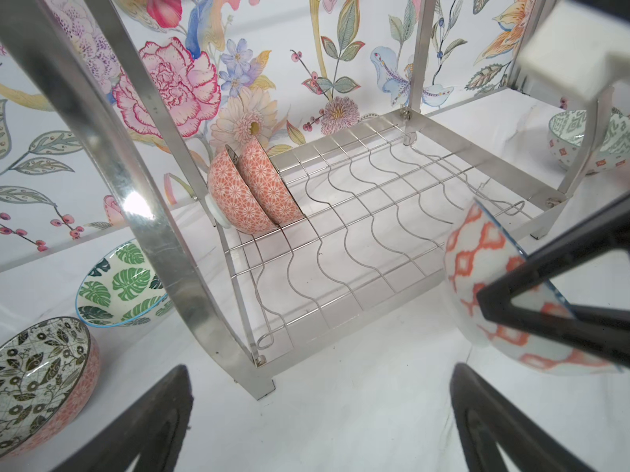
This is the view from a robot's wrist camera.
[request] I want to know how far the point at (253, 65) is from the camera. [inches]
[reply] 17.2 inches
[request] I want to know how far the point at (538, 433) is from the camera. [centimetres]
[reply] 6.4 centimetres
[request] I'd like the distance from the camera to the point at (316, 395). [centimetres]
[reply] 26.1 centimetres
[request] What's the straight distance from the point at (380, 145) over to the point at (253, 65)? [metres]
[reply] 0.255 metres
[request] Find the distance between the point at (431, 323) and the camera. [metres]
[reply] 0.287 metres
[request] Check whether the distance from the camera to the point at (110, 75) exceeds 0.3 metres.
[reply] yes
